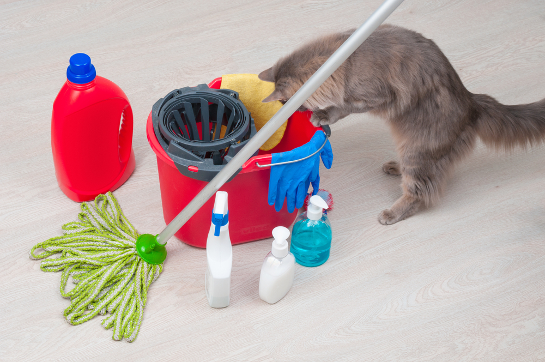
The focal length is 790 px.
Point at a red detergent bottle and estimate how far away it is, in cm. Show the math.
Position in the image: (90, 133)
Opposite edges: (85, 54), (94, 198)
Apparent size = √((94 − 85)² + (198 − 54)²) = 144 px
Physical size ≈ 28.5 cm
Distance = focal length × physical size ÷ apparent size = 790 × 28.5 ÷ 144 = 156.4 cm
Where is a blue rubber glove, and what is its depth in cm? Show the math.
Position in the image: (297, 172)
Opposite edges: (274, 208), (325, 134)
Apparent size = √((325 − 274)² + (208 − 134)²) = 90 px
Physical size ≈ 16.4 cm
Distance = focal length × physical size ÷ apparent size = 790 × 16.4 ÷ 90 = 144.0 cm
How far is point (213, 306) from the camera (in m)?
1.480
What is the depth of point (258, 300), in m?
1.500
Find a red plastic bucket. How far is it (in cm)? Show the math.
Position in the image: (237, 189)
Opposite edges: (164, 210), (321, 128)
Apparent size = √((321 − 164)² + (210 − 128)²) = 177 px
Physical size ≈ 33.8 cm
Distance = focal length × physical size ÷ apparent size = 790 × 33.8 ÷ 177 = 150.9 cm
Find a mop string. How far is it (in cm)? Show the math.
Position in the image: (101, 267)
Opposite edges: (80, 205), (129, 341)
Apparent size = √((129 − 80)² + (341 − 205)²) = 145 px
Physical size ≈ 27.4 cm
Distance = focal length × physical size ÷ apparent size = 790 × 27.4 ÷ 145 = 149.3 cm
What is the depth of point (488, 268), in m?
1.573
